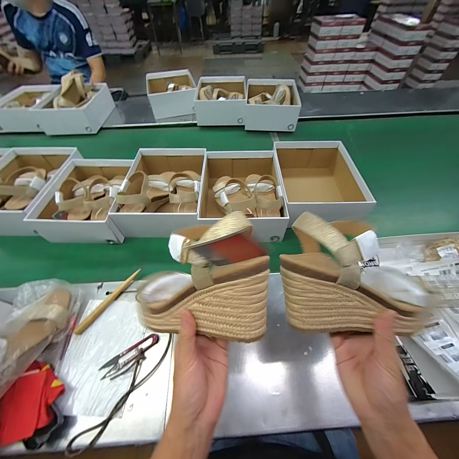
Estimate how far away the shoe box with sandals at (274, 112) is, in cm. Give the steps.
Opposite edges: (245, 105), (301, 105)
Actual span ≈ 27.5 cm
Apparent span = 301 − 245 = 56 px
Focal length ≈ 200 px
Distance from the camera = focal length × actual span ÷ apparent span = 200 × 27.5 ÷ 56 = 98.2 cm
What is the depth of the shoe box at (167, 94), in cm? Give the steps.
Opposite edges: (146, 94), (195, 94)
Actual span ≈ 25.9 cm
Apparent span = 195 − 146 = 49 px
Distance from the camera = focal length × actual span ÷ apparent span = 200 × 25.9 ÷ 49 = 105.7 cm
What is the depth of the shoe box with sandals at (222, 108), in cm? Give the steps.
Opposite edges: (193, 101), (246, 101)
Actual span ≈ 26.3 cm
Apparent span = 246 − 193 = 53 px
Distance from the camera = focal length × actual span ÷ apparent span = 200 × 26.3 ÷ 53 = 99.2 cm
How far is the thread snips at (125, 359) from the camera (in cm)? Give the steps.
Opposite edges: (101, 378), (159, 338)
Actual span ≈ 14.6 cm
Apparent span = √((159 − 101)² + (378 − 338)²) = 70 px
Distance from the camera = focal length × actual span ÷ apparent span = 200 × 14.6 ÷ 70 = 41.7 cm
